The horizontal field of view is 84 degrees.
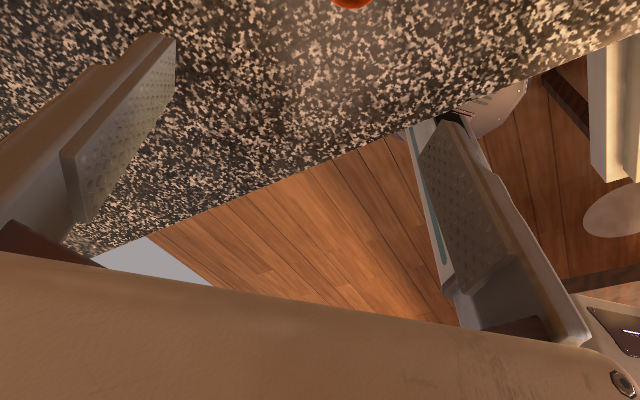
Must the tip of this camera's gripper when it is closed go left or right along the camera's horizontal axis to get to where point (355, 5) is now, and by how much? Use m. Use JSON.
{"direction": "right", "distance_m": 0.036}

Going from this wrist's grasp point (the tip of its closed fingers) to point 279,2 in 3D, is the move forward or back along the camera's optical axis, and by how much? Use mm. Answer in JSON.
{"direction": "forward", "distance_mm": 242}

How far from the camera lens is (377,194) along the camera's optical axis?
181.9 centimetres

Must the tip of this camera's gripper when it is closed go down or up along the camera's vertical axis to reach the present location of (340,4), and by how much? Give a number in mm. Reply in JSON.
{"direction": "up", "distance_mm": 144}

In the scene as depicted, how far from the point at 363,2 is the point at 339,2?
22 mm

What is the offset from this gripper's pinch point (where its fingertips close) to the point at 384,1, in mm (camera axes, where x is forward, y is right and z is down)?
(237, 72, -175)

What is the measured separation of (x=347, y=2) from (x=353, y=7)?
0.011 meters

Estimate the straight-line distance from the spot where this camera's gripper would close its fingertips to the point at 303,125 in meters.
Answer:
0.357

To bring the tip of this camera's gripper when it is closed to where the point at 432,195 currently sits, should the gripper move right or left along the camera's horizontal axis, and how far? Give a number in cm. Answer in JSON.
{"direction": "right", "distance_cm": 4.8}

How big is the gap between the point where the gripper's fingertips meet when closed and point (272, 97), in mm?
342

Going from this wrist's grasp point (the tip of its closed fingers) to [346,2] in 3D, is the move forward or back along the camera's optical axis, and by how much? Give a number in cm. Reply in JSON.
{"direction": "forward", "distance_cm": 19.2}

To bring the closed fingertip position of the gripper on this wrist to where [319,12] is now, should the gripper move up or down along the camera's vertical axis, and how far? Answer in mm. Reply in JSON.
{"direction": "up", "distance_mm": 169}

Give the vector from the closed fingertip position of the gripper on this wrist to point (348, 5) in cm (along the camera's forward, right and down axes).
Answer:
(18.9, 3.0, -14.5)

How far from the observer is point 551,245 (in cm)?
205.1

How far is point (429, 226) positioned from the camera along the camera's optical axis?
34.16 inches

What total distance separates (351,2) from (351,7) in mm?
10

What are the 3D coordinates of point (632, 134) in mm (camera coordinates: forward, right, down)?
(875, 775, -162)

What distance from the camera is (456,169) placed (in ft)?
0.412

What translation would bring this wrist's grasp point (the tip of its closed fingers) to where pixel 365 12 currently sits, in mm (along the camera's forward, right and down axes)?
(245, 53, -168)

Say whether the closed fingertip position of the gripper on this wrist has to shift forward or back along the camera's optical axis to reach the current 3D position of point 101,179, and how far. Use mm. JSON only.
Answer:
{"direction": "back", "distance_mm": 55}
